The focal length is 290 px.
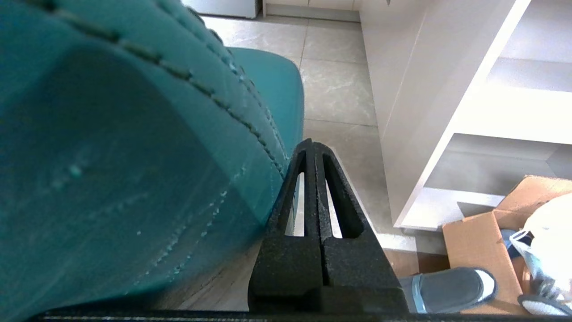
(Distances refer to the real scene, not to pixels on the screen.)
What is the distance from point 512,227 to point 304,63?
130.5 centimetres

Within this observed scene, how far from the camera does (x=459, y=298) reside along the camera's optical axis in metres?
0.634

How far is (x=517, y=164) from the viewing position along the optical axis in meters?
0.991

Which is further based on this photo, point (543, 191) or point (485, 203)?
point (485, 203)

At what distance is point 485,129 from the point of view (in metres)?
0.533

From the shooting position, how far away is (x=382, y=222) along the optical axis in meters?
0.954

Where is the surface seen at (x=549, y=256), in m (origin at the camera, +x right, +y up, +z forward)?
(0.563, -0.205, 0.612)

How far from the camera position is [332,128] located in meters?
1.296

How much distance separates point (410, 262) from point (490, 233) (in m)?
0.241

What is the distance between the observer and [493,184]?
3.077 ft

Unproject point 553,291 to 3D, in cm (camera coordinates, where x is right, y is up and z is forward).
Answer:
(54.2, -26.5, 57.9)

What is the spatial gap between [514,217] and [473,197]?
0.708 ft

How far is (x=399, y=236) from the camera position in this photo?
0.922 meters

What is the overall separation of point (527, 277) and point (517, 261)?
41 millimetres

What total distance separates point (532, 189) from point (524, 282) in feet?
0.655

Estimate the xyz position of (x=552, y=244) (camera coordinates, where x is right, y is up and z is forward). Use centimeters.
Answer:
(57.3, -18.0, 61.4)

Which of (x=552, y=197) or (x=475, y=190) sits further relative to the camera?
(x=475, y=190)

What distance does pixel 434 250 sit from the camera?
89.1 centimetres

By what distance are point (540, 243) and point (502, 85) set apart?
0.378 m

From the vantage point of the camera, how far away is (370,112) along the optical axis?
4.542 feet

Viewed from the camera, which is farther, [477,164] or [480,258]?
[477,164]
